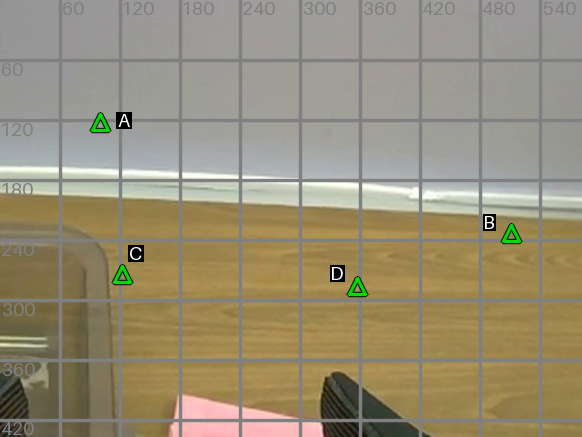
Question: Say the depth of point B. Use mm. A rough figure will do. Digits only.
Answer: 751

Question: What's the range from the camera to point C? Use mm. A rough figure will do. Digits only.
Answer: 601

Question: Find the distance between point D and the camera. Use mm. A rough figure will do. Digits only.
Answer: 650

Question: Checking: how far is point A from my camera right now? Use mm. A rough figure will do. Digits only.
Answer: 676

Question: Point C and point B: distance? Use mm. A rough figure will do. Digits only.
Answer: 385

